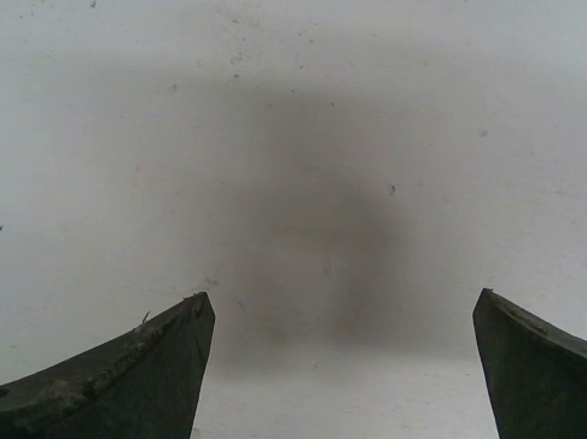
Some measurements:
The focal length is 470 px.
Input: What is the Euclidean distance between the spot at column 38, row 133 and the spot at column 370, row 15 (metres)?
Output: 0.148 m.
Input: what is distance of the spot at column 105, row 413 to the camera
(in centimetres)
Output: 7.9 cm.
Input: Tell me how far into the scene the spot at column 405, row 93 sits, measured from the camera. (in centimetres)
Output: 19.7 cm.
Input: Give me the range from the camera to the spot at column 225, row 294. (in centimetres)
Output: 18.8 cm.
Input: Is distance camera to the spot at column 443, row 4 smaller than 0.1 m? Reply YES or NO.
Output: NO.
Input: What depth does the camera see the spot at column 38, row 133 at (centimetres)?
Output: 20.1 cm.
